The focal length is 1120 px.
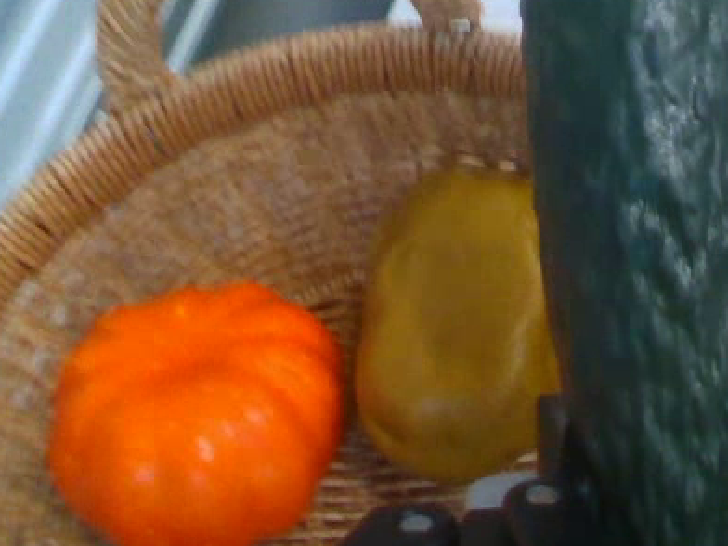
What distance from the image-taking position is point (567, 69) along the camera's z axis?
13.6 cm

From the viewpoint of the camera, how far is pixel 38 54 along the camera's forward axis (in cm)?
56.4

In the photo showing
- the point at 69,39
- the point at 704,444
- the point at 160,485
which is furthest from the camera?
the point at 69,39

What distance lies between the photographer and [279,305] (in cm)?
32.4

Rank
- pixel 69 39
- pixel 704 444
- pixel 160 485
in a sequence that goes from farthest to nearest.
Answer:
1. pixel 69 39
2. pixel 160 485
3. pixel 704 444

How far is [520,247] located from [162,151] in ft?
0.381

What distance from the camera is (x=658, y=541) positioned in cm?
13.7

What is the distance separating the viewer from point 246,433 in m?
0.296

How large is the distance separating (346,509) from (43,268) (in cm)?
11.5

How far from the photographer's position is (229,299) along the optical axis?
32.4cm

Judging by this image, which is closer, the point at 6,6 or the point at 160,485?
the point at 160,485

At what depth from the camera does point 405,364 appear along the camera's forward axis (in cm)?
29.3

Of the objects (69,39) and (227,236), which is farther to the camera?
(69,39)

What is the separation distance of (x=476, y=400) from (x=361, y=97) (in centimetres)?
10.4

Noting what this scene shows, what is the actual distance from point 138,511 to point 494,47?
0.156 metres

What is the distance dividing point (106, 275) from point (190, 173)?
0.135ft

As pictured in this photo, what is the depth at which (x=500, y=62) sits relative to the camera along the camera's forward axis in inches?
12.31

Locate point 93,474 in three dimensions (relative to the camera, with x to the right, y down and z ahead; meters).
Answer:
(-0.069, 0.052, 0.297)

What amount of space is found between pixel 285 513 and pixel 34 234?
0.110 meters

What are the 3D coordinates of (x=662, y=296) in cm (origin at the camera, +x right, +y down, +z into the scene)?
(3.6, 0.3, 13.4)

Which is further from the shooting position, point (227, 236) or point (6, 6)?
point (6, 6)

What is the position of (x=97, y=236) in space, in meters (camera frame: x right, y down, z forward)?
(-0.080, -0.011, 0.348)

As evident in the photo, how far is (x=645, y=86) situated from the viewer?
0.131 m
